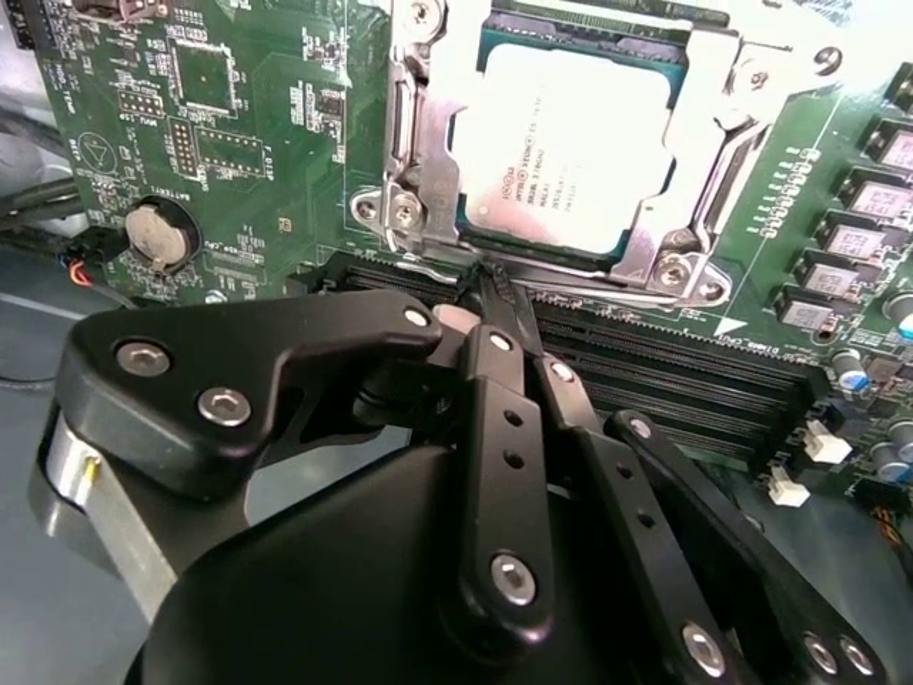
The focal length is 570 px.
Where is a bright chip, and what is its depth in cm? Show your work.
Location: (559, 156)
Endpoints: (456, 128), (669, 169)
Span in the image = sqrt((669 - 456)^2 + (169 - 128)^2) = 217 px
Actual span ≈ 4.9 cm
Depth = focal length * actual span / span in the image = 570 * 4.9 / 217 = 12.9 cm
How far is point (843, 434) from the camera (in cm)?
14.6
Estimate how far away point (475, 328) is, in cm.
12.2
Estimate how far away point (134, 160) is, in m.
0.167
